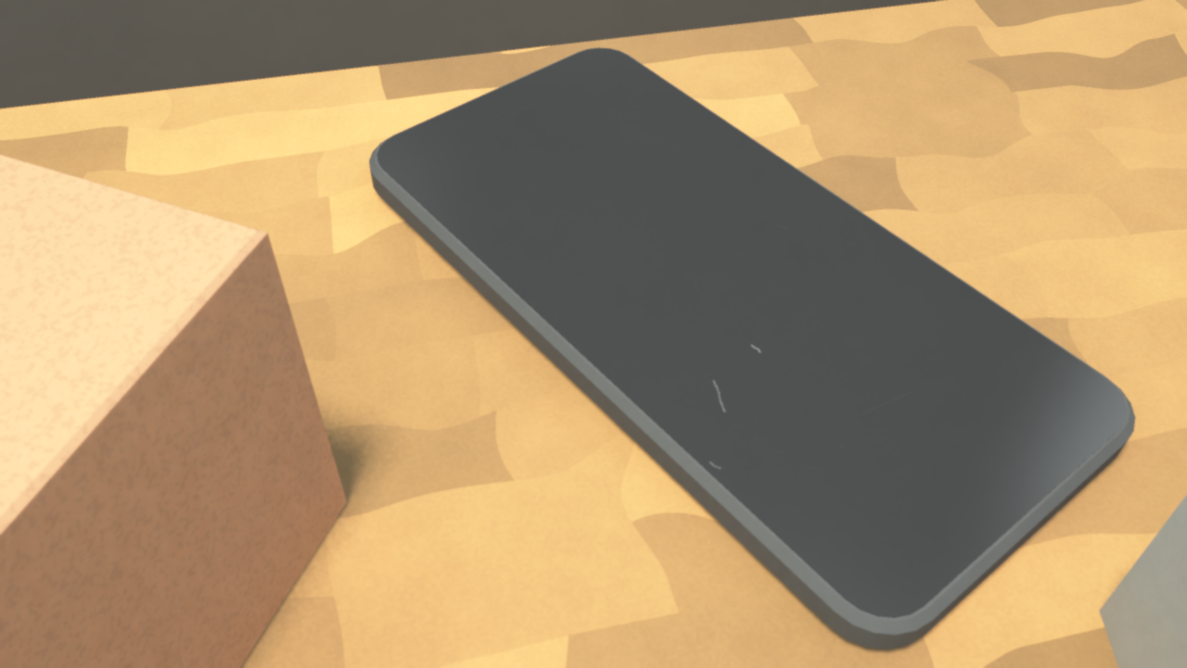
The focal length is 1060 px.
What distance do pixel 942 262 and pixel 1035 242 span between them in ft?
0.073

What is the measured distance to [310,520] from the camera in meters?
0.170

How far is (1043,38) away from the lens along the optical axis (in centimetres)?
28.3

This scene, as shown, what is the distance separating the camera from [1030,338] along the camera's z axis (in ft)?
0.652

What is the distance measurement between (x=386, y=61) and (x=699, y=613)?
46.0 centimetres

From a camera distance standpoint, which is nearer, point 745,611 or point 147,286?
point 147,286

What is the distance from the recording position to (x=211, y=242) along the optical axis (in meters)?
0.133

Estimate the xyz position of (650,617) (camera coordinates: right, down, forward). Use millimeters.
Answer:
(9, 45, 169)

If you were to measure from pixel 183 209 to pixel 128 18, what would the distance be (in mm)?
442

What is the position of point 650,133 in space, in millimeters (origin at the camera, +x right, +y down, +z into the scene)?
(13, -46, 240)

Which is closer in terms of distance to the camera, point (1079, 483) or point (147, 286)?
point (147, 286)

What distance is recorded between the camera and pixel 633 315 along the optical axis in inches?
7.93

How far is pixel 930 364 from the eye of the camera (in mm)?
194

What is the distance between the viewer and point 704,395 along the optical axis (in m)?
0.189

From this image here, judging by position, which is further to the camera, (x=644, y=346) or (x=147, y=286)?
(x=644, y=346)

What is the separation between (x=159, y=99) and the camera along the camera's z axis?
26.1 centimetres

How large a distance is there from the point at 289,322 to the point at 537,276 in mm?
69

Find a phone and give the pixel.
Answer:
(760, 338)
